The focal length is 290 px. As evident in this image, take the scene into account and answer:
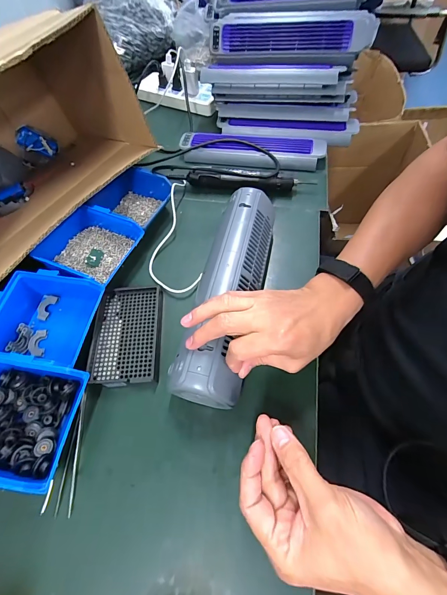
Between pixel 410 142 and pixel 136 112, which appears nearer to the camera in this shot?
pixel 136 112

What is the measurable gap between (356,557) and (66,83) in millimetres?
774

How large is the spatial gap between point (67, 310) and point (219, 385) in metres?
0.276

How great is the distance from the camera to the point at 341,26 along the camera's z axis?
0.534m

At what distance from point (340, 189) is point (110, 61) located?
1.088 m

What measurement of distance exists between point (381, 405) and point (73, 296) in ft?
1.575

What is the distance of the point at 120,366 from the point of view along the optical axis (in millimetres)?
397

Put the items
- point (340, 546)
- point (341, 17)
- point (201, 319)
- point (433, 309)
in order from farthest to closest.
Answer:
point (341, 17) > point (433, 309) > point (201, 319) > point (340, 546)

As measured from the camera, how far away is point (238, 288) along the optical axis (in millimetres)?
367

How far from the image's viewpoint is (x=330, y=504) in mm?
244

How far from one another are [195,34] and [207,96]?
0.967 ft

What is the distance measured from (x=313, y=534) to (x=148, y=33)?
42.88 inches

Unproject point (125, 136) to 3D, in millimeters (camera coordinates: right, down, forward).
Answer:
(-196, -324, 548)

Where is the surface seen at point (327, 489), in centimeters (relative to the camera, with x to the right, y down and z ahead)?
(8.0, 14.7, 25.1)

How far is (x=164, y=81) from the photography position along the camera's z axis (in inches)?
27.38

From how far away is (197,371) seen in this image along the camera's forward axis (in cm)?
31.8

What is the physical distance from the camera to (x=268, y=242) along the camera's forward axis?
1.441 feet

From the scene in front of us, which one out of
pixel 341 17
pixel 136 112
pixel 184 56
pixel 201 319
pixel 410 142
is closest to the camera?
pixel 201 319

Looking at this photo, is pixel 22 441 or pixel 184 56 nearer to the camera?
pixel 22 441

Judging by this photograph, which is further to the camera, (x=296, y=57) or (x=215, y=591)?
(x=296, y=57)

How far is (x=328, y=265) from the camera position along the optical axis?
0.344 metres

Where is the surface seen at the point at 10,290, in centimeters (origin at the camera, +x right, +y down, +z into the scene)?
(-29.5, -1.2, 40.0)

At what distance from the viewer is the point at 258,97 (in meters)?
0.603
